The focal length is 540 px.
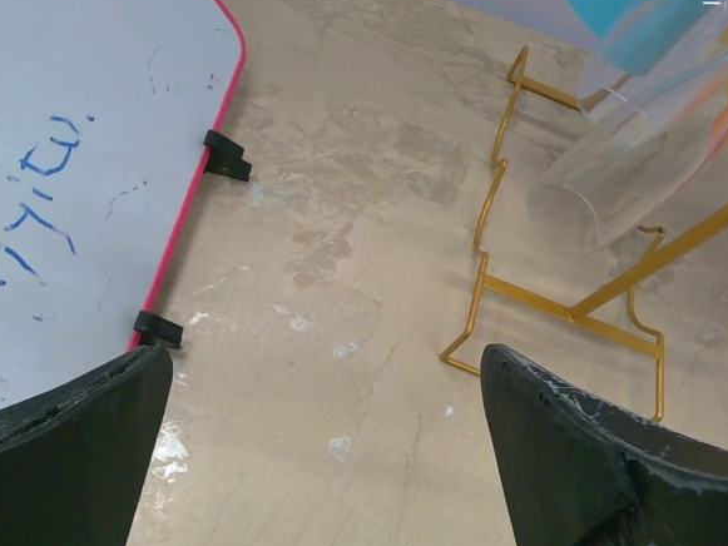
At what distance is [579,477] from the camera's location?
0.286 ft

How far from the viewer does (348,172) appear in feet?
1.540

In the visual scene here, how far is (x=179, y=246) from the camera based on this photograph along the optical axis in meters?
0.400

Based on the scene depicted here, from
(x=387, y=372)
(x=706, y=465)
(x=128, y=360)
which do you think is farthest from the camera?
(x=387, y=372)

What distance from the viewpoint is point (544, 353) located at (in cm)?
43.2

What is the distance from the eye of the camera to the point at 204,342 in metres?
0.372

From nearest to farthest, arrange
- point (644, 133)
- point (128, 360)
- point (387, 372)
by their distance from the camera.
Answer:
point (128, 360), point (644, 133), point (387, 372)

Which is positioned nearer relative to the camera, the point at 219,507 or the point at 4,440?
the point at 4,440

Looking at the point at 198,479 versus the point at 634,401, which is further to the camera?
the point at 634,401

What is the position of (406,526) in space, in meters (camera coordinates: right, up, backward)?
(0.027, -0.163, -0.348)

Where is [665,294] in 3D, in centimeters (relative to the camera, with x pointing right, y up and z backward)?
(27.2, -2.0, -49.0)

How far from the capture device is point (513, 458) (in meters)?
0.121

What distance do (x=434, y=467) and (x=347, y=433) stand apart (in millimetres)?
64

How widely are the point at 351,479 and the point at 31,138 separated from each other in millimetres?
279

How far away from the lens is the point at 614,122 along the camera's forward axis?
284 millimetres

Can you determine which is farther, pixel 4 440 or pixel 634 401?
pixel 634 401

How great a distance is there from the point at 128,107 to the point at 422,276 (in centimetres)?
24.8

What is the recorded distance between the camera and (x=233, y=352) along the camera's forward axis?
0.374 metres

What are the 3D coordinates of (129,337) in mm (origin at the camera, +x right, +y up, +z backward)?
(-146, -40, -331)

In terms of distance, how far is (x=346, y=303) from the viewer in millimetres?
411

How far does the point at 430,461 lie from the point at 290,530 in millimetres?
104

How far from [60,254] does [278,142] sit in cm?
22.3

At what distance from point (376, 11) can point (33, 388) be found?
1.629 feet
